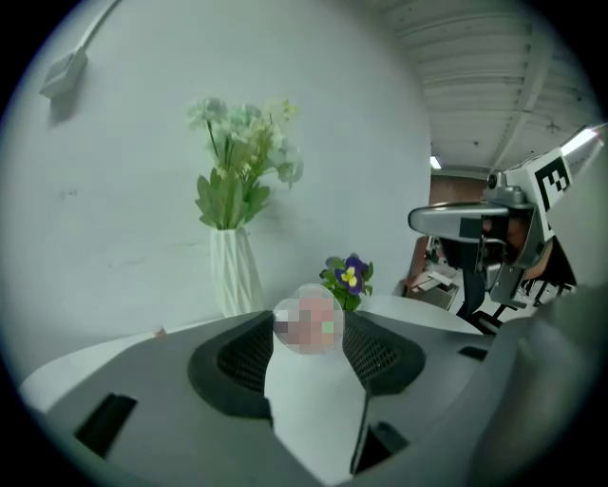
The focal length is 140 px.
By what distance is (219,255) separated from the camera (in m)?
0.17

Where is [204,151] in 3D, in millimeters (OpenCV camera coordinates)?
(-179, -161, 199)

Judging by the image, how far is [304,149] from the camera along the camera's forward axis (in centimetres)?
30.6

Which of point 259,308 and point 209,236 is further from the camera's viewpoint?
point 209,236

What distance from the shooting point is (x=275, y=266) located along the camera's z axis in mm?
342

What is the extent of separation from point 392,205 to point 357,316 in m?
0.70

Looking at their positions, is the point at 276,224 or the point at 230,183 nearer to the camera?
the point at 230,183

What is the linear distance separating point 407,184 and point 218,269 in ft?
3.04

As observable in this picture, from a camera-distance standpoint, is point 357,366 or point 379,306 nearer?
point 357,366

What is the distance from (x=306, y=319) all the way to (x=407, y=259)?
3.777 ft

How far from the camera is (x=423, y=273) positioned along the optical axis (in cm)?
105.4

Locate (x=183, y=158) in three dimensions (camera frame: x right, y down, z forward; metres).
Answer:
(-0.210, -0.145, 0.182)

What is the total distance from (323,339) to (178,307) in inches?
12.72

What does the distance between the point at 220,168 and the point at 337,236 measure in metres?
0.37

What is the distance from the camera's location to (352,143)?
38.3 cm

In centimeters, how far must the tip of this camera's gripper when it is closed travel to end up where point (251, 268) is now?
12.3

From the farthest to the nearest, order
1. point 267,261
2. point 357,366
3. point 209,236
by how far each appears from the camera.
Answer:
point 267,261 > point 209,236 > point 357,366

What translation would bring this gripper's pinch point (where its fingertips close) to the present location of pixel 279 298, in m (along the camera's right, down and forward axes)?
(-0.078, 0.098, 0.257)

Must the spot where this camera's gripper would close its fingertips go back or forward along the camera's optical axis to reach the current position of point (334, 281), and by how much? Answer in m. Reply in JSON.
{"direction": "forward", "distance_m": 0.121}

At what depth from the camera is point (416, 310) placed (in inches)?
11.29

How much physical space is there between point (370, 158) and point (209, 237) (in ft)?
1.78

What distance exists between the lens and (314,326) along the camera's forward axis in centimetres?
9.6

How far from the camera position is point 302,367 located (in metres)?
0.19

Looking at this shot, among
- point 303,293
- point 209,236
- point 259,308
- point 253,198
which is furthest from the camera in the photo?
point 209,236

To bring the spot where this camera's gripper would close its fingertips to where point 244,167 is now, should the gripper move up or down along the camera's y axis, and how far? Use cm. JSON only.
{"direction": "up", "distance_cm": 13.1}

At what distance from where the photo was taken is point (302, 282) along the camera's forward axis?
0.40 metres

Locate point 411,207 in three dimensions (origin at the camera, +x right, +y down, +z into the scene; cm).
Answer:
(68.6, -22.2, 79.2)
